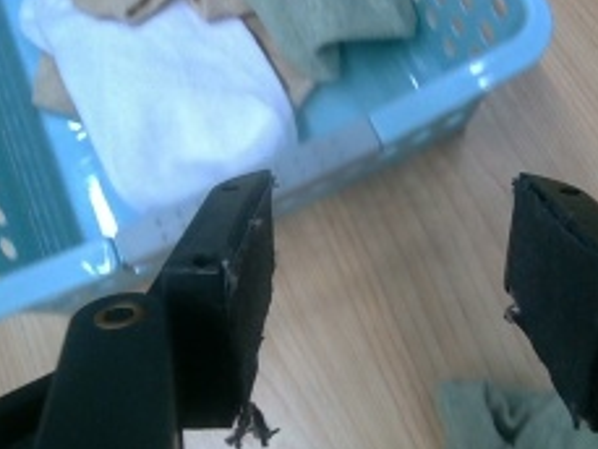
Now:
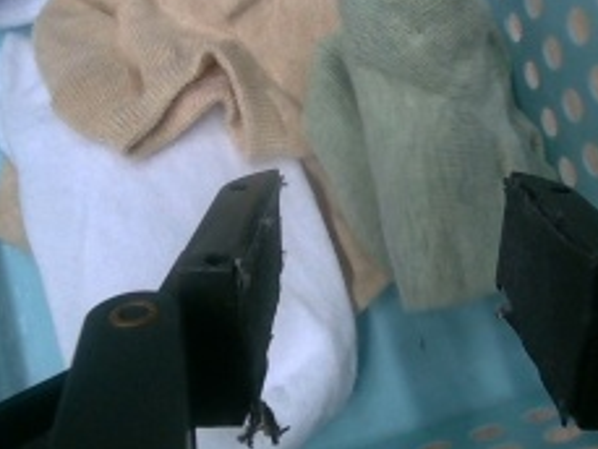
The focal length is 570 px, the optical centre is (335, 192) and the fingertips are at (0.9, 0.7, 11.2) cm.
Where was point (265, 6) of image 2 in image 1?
out of view
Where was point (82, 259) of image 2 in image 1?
[102, 87]
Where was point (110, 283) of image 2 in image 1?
[124, 96]
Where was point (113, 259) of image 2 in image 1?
[124, 81]
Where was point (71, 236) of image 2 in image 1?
[94, 74]
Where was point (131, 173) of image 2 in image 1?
[130, 33]
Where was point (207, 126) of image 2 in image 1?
[177, 4]
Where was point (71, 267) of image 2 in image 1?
[96, 94]
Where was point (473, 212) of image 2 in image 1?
out of view
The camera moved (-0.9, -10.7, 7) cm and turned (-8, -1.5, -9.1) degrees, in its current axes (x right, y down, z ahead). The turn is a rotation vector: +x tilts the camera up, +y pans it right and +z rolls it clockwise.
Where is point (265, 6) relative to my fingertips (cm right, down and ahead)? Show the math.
Same point in image 1: out of view, so can't triangulate
Estimated depth ≈ 16.8 cm
Right of the camera = (x - centre x) * depth / focal length = (265 - 335) * 16.8 / 570 = -2.1 cm
Down from the camera = (y - centre y) * depth / focal length = (6 - 192) * 16.8 / 570 = -5.5 cm
From the fingertips = (right, down, depth) - fingertips = (-2.1, -5.5, 16.8) - (0.9, 0.7, 11.2) = (-3.0, -6.2, 5.6) cm
If I closed now, would that point be between the fingertips? no
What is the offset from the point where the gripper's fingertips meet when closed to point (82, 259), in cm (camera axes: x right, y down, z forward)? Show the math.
Same point in image 1: (102, 87)
Lens distortion: small
With the camera's turn undone = (102, 87) rotated by (8, 1.5, 9.1) degrees = (137, -32)
Parallax in y = -32 - 259 = -291 px
Pixels from centre = -32 - 192 = -224 px
Depth = (focal length * move down - pixels from centre * move ahead) / parallax = (570 * (-10.7) - (-224) * 7) / (-291) = (-6099 - (-1568)) / (-291) = -4531 / (-291) = 15.6 cm
Right of the camera = (x - centre x) * depth / focal length = (82 - 335) * 15.6 / 570 = -6.9 cm
Down from the camera = (y - centre y) * depth / focal length = (259 - 192) * 15.6 / 570 = 1.8 cm
From the fingertips = (right, down, depth) - fingertips = (-6.9, 1.8, 15.6) - (0.9, 0.7, 11.2) = (-7.8, 1.1, 4.4) cm
If I closed now, would that point be between the fingertips? no
